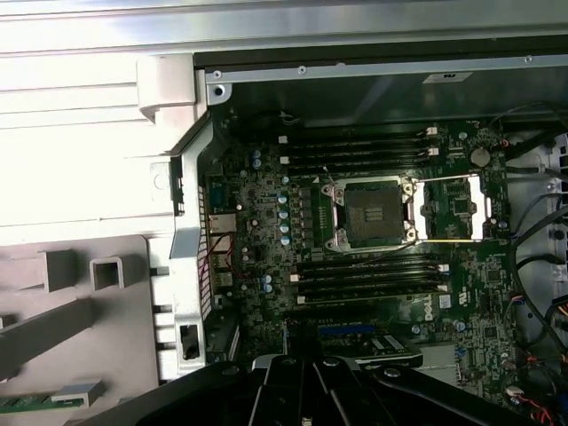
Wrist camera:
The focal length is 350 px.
Find the distance between the empty socket at (373, 214) and the camera. Use centimetres.

35.5 cm

Can you tell me which is farther away, pixel (483, 237) or pixel (72, 46)?

pixel (72, 46)

What is the depth value of pixel (232, 107) in centimetres?

27.4 cm

Judge whether pixel (407, 271) lies more than 20 cm away from the camera.

yes

Checking: how far is pixel (466, 141) from my camera right now in centimetres?

36.2 cm

Find out if pixel (274, 73) is farther than 50 cm from the camera

no

For this image, determine the depth of pixel (177, 155). Use centimetres.

21.9 cm

